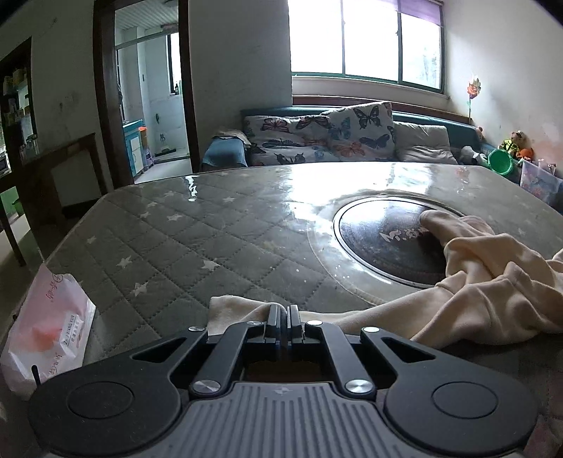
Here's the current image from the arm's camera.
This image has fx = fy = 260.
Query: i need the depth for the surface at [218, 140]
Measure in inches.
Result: It's 58.5 in away.
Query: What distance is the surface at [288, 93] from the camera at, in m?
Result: 1.794 m.
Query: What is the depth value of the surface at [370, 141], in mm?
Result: Its depth is about 1772 mm.
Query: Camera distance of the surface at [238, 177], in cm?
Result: About 54.6 cm from the camera.
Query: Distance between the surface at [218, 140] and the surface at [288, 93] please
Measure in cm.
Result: approx 76.9 cm
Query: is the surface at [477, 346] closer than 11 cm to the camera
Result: No
